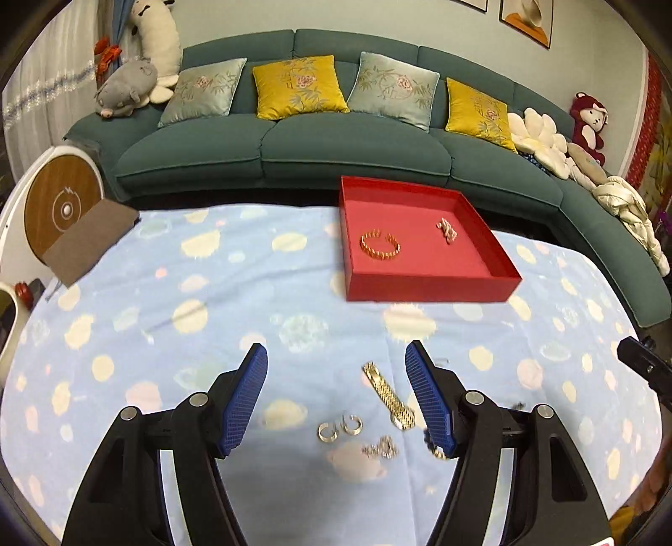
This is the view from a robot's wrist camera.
- Is the surface at <171, 202> or is the red tray the farther one from the camera? Answer "skip" if you can't see it.
- the surface at <171, 202>
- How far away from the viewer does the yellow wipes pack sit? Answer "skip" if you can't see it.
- skip
- Point to the green sofa. Answer "skip" if you can't see it.
- <294, 155>
- Camera-to-surface at <535, 132> range?
- 40.6 inches
- Find the blue spotted cloth and give the pixel. Answer "skip" if you can't see it.
- <169, 294>
